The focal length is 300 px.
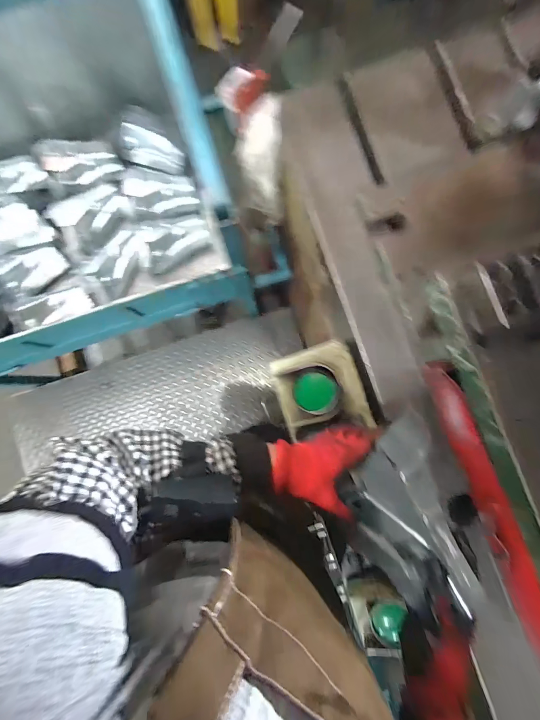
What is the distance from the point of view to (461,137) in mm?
510

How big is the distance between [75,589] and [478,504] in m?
0.485

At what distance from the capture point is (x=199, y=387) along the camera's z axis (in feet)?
4.076

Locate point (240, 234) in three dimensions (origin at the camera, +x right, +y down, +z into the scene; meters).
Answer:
(-0.087, -0.368, 0.897)

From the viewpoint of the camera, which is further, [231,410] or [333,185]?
[231,410]

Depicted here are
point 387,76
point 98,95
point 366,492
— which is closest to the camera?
point 366,492

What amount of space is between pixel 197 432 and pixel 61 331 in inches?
24.29

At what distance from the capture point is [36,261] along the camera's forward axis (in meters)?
0.904

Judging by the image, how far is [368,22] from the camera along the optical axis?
5.962 ft

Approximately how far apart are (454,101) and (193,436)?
1.217 meters

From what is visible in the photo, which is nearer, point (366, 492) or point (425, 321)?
point (366, 492)

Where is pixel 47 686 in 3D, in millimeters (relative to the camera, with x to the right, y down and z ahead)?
(-75, 110, 103)

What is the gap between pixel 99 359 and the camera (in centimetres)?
150.1

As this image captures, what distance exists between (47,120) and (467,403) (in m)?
1.378

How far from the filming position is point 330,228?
1.722 feet

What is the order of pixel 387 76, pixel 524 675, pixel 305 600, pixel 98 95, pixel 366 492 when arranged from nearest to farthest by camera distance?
pixel 305 600
pixel 366 492
pixel 524 675
pixel 387 76
pixel 98 95

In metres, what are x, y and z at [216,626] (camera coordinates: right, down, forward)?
(-0.028, 0.142, 0.162)

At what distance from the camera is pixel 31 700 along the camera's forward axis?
98mm

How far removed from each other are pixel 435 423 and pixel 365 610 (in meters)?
0.328

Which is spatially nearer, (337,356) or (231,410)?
(337,356)

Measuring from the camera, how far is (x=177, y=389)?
1.247 metres

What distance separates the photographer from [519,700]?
453 millimetres

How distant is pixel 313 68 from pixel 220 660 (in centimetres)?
248.3
